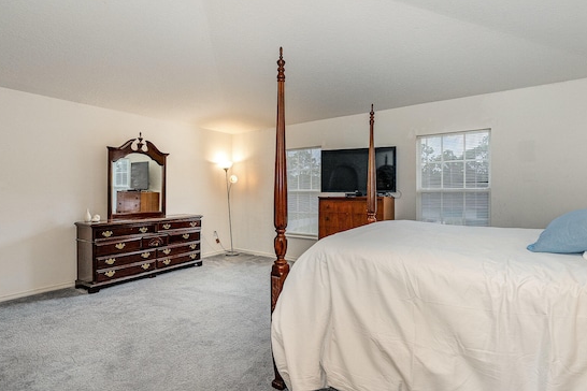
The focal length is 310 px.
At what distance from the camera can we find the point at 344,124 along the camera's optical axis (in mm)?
4753

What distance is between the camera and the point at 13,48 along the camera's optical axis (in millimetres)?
2854

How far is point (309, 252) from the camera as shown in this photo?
1.80 meters

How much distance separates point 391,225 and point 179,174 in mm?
3875

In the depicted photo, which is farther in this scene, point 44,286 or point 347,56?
point 44,286

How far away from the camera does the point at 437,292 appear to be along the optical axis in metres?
1.42

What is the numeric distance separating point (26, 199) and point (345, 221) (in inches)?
150

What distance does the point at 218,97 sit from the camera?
13.5 feet

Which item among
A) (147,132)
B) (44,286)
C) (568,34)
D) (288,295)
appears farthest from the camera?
(147,132)

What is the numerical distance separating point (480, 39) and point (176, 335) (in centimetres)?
357

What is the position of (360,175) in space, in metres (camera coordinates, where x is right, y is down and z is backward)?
(0.96, -0.28, -4.30)

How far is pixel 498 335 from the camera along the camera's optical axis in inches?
51.2

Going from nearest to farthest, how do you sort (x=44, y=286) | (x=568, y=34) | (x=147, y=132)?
(x=568, y=34) → (x=44, y=286) → (x=147, y=132)

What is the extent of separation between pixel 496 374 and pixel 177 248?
14.2ft

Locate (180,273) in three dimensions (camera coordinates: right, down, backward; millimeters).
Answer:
(-1626, 1126, -4601)

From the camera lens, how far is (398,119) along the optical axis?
4248 millimetres

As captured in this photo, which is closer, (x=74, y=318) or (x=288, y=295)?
(x=288, y=295)

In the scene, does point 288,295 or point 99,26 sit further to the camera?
point 99,26

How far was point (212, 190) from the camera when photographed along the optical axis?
5.83 m

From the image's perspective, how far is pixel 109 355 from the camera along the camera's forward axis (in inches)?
92.1

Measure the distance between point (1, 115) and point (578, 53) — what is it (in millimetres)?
5848

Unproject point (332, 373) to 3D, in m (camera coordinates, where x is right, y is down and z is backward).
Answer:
(0.22, 0.97, -1.69)

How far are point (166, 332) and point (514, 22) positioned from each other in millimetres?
3749
